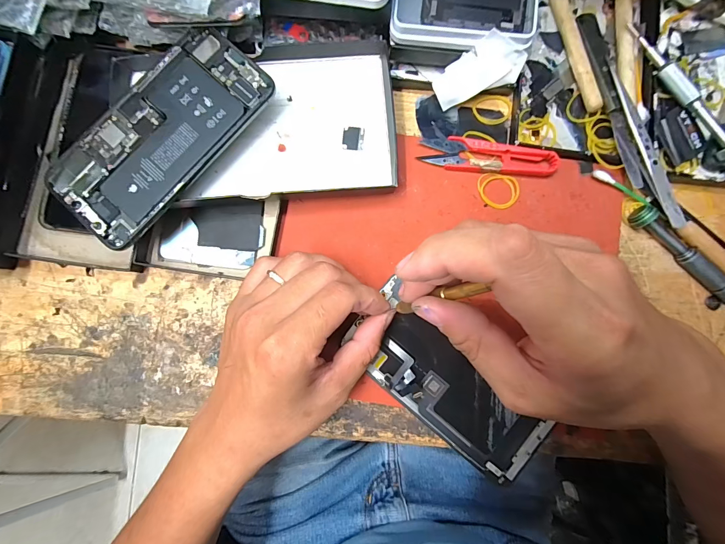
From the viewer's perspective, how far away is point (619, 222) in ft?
0.842

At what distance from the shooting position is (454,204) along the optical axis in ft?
0.849

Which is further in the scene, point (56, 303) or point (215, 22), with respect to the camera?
point (56, 303)

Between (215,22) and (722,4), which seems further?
(722,4)

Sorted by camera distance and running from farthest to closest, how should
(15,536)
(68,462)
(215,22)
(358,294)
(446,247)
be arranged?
(68,462) → (15,536) → (215,22) → (358,294) → (446,247)

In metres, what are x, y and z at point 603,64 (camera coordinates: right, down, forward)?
(0.183, -0.157, 0.255)

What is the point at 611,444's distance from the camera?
242mm

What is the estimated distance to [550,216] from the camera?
25.7 centimetres

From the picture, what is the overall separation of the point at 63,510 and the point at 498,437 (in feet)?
3.900

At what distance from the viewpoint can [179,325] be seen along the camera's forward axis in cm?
25.5

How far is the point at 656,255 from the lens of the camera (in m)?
0.258

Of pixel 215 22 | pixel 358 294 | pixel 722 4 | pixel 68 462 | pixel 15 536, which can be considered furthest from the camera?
pixel 68 462

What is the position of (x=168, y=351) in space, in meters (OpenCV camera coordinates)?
(-0.145, 0.059, 0.253)

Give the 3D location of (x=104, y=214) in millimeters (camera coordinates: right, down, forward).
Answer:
(-173, -39, 227)

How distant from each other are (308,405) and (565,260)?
0.498ft

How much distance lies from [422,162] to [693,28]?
0.814 ft

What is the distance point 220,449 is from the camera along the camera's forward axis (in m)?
0.195

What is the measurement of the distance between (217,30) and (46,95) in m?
0.148

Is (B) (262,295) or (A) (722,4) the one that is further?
(A) (722,4)

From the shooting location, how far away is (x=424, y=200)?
0.260 meters

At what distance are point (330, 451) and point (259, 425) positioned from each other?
210 mm

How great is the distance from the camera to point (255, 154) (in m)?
0.247

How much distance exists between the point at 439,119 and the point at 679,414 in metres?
0.232
